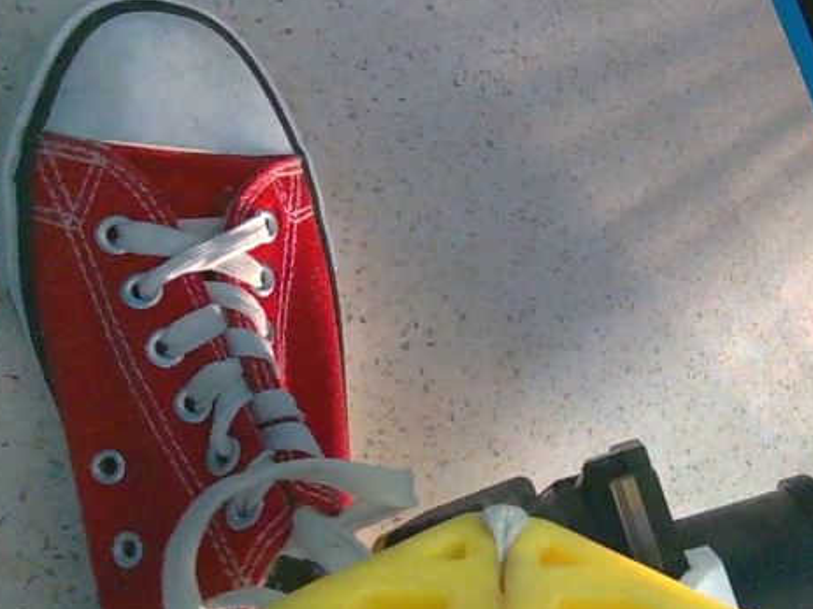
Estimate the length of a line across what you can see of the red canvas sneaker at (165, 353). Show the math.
Real span ≈ 8.0 cm
Edge pixels: (49, 382), (337, 311)
Span in pixels = √((337 − 49)² + (382 − 311)²) = 297 px
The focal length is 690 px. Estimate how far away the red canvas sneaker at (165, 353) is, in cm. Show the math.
Distance = focal length × real span ÷ span in pixels = 690 × 8.0 ÷ 297 = 18.6 cm
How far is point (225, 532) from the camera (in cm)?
16.6
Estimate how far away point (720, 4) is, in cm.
51.0
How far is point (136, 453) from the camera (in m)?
0.164
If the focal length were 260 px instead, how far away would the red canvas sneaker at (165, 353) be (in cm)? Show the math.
Distance = focal length × real span ÷ span in pixels = 260 × 8.0 ÷ 297 = 7.0 cm
